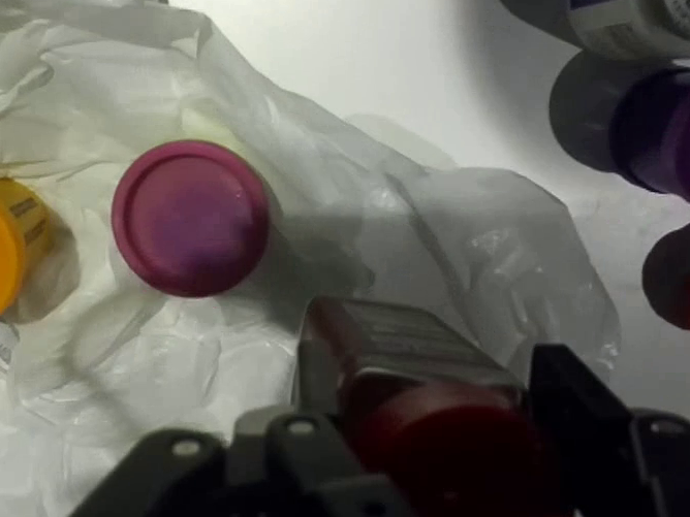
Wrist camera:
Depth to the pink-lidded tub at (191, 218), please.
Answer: ~24.3 centimeters
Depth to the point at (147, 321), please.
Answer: ~29.7 centimeters
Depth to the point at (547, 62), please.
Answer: ~28.6 centimeters
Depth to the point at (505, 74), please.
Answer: ~28.7 centimeters
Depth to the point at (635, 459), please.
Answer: ~11.7 centimeters
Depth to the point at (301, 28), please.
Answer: ~28.0 centimeters
